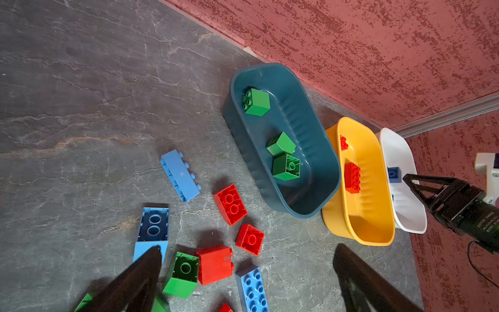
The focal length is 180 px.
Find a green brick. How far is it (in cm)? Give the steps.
Position in the image: (181, 281)
Edge pixels: (167, 271), (197, 280)
Size in pixels = sqrt((197 - 167)^2 + (280 - 271)^2) = 31 px
True size: about 3.6 cm
Distance from the camera = focal length * true size / size in pixels = 180 * 3.6 / 31 = 20.9 cm
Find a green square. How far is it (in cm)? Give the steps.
Position in the image: (286, 164)
Edge pixels: (273, 166), (299, 168)
Size in pixels = sqrt((299 - 273)^2 + (168 - 166)^2) = 26 px
True size: about 4.8 cm
Distance from the camera = focal length * true size / size in pixels = 180 * 4.8 / 26 = 33.2 cm
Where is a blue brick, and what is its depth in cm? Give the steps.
Position in the image: (175, 168)
Edge pixels: (168, 152), (193, 197)
Size in pixels = sqrt((193 - 168)^2 + (197 - 152)^2) = 51 px
True size: about 6.3 cm
Distance from the camera = focal length * true size / size in pixels = 180 * 6.3 / 51 = 22.2 cm
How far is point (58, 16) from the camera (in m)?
0.234
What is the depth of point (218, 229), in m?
0.263
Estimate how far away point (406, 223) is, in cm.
46.8
